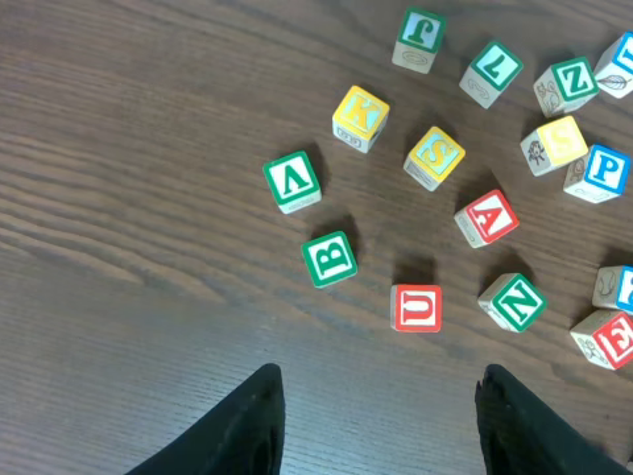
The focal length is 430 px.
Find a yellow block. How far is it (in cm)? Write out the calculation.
Position in the image: (561, 136)
Edge pixels: (554, 122), (571, 160)
Apparent size = √((571 - 554)² + (160 - 122)²) = 42 px
Real size ≈ 3.0 cm
Distance = focal length · real size / apparent size = 430 · 3.0 / 42 = 30.7 cm
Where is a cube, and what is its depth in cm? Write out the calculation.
Position in the image: (361, 112)
Edge pixels: (345, 142), (374, 96)
Apparent size = √((374 - 345)² + (142 - 96)²) = 54 px
Real size ≈ 3.8 cm
Distance = focal length · real size / apparent size = 430 · 3.8 / 54 = 30.3 cm
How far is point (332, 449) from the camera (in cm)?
29.5
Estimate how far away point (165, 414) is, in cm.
28.8
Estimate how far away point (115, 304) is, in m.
0.294
